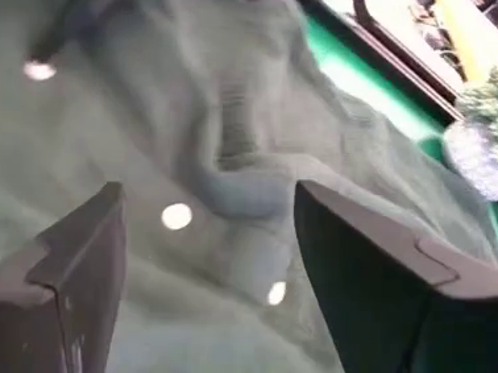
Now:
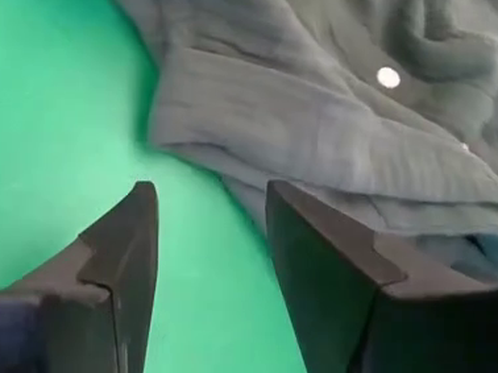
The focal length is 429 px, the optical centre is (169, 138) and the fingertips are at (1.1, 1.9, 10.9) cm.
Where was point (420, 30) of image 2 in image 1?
[213, 159]
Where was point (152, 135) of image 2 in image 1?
out of view
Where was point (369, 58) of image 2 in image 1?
[152, 195]
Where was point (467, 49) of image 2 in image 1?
[260, 182]
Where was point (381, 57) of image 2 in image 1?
[168, 191]
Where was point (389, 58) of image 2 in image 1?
[179, 191]
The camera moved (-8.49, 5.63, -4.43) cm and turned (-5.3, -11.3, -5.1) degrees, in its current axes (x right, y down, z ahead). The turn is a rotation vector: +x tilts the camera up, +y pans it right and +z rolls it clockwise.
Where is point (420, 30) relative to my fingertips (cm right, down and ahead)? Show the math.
Same point in image 1: (213, 159)
Lens distortion: small
With the camera's turn undone = (213, 159) rotated by (5.3, 11.3, 5.1) degrees = (301, 127)
Disparity in x = 301 - 420 = -119 px
Pixels from centre = 301 - 169 = 132 px
Depth = (focal length * move right - pixels from centre * move ahead) / disparity = (429 * (-8.49) - 132 * (-4.43)) / (-119) = (-3642.21 - (-584.76)) / (-119) = -3057.45 / (-119) = 25.7 cm
Right of the camera: about 15.2 cm
Down from the camera: about -6.5 cm
From the fingertips = (right, down, depth) - fingertips = (15.2, -6.5, 25.7) - (1.1, 1.9, 10.9) = (14.1, -8.4, 14.8) cm
Would the fingertips close on that exact spot? no
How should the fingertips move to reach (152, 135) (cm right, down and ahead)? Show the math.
Same point in image 1: out of view, so can't triangulate
Depth by eye: about 16.8 cm
Right of the camera = (x - centre x) * depth / focal length = (152 - 169) * 16.8 / 429 = -0.7 cm
Down from the camera = (y - centre y) * depth / focal length = (135 - 138) * 16.8 / 429 = -0.1 cm
From the fingertips = (right, down, depth) - fingertips = (-0.7, -0.1, 16.8) - (1.1, 1.9, 10.9) = (-1.8, -2.0, 5.9) cm
Would the fingertips close on that exact spot? no
